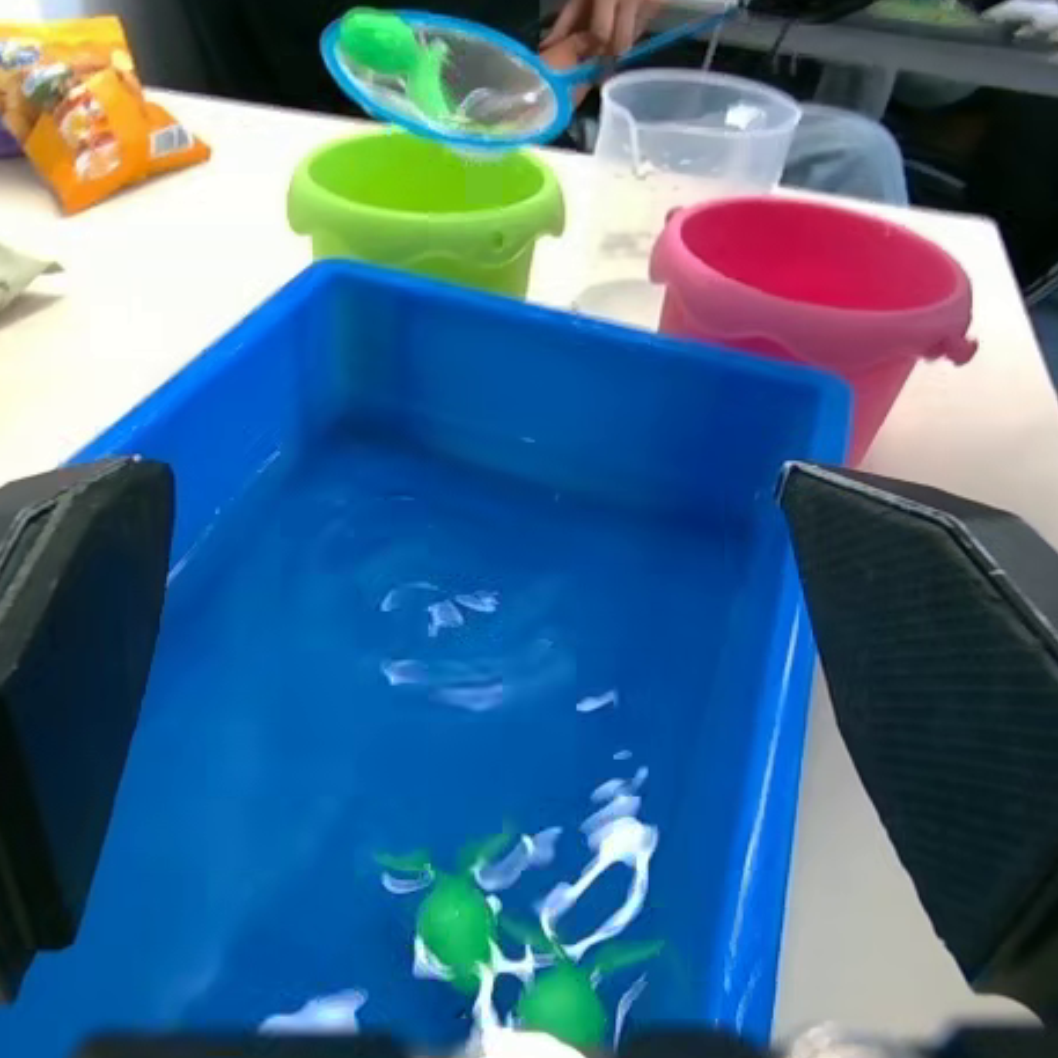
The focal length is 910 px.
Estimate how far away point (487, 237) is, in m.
0.370
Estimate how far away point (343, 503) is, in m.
0.348
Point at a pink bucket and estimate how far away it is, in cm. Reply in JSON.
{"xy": [827, 311], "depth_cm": 31.6}
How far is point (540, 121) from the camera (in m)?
0.316
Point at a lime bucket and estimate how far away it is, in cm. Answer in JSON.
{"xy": [466, 225], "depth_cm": 36.7}
